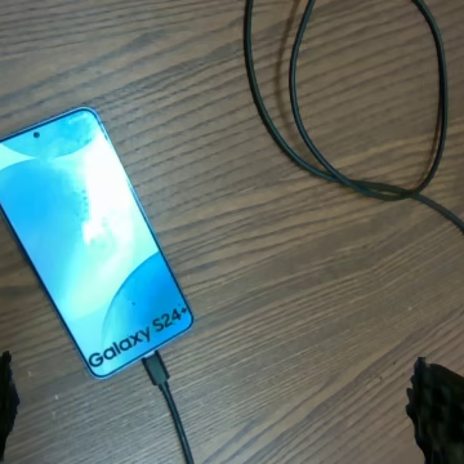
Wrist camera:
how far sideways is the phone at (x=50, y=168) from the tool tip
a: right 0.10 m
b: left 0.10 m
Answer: b
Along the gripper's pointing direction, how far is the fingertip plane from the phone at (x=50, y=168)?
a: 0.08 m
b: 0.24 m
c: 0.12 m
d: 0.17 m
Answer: d
